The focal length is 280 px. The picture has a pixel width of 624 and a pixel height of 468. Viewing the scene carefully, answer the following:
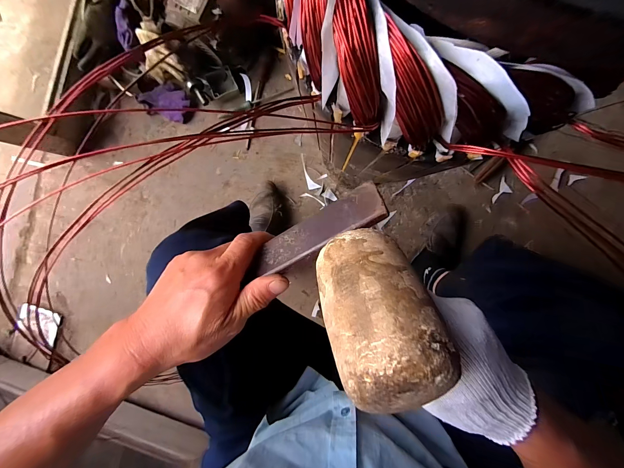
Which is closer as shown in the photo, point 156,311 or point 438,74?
point 438,74

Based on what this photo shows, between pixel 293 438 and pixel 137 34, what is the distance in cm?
89.8

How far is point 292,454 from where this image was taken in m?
0.29

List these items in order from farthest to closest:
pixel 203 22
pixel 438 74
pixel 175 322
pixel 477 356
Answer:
1. pixel 203 22
2. pixel 175 322
3. pixel 477 356
4. pixel 438 74

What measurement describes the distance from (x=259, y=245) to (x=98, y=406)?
17.1 centimetres

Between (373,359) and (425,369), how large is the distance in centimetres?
2.4

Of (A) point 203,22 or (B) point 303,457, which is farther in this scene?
(A) point 203,22

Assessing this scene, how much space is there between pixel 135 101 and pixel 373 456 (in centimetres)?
92.9

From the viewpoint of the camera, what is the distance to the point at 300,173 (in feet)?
2.68

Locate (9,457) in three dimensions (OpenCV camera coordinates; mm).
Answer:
(-225, 166, 208)

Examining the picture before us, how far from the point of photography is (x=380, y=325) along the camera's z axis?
145mm

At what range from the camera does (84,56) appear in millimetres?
706

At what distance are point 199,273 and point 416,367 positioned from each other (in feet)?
0.56

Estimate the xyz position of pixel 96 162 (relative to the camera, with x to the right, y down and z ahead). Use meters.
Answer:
(-0.646, -0.215, 0.842)

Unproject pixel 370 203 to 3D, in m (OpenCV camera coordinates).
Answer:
(0.044, -0.023, 0.211)

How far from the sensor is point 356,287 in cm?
16.4

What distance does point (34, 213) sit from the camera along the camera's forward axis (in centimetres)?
86.4

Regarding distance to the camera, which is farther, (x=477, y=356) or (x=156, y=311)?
(x=156, y=311)

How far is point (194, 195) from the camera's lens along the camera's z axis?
0.84 metres

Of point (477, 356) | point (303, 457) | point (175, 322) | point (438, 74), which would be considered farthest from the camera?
point (303, 457)

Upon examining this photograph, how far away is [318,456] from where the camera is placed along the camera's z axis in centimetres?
29.1

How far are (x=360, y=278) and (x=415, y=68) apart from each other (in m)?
0.11

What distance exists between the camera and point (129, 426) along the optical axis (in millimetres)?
759
